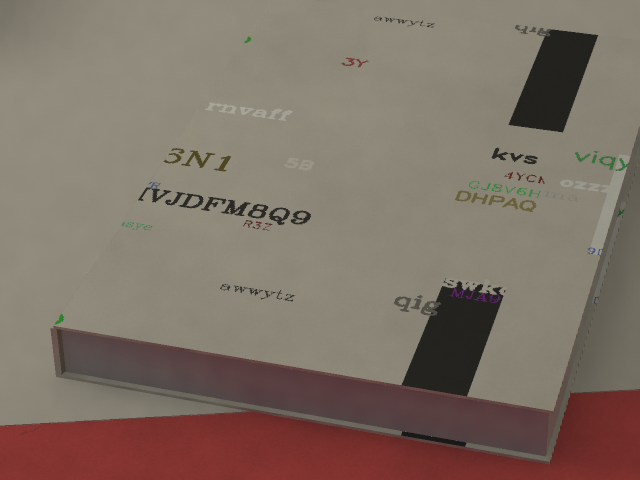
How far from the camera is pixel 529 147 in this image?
65.4cm

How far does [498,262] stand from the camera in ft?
1.962

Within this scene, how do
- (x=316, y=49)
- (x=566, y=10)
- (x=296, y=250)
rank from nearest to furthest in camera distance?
(x=296, y=250) < (x=316, y=49) < (x=566, y=10)

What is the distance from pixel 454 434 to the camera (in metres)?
0.555

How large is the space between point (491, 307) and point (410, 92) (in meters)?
0.131

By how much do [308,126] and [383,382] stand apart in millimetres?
144

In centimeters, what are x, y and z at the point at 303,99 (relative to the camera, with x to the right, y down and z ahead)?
(-0.6, -5.0, 68.2)

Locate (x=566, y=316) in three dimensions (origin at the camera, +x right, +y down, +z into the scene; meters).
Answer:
(0.073, 0.023, 0.574)

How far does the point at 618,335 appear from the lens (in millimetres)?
599

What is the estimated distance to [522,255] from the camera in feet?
1.971

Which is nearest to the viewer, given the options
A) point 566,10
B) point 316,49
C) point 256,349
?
point 256,349

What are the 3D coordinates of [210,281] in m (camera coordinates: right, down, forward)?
(-0.034, 0.013, 0.592)

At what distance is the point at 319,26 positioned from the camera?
72.8cm

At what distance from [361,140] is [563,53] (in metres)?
0.096

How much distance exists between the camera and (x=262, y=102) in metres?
0.681

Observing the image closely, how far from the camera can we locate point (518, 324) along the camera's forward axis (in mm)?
571

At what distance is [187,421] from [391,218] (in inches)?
3.96

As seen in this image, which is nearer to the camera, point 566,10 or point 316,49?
point 316,49

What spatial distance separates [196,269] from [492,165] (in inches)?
4.42

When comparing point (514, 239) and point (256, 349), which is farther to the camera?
point (514, 239)

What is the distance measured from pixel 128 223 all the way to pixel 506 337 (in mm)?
132

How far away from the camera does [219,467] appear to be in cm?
55.1
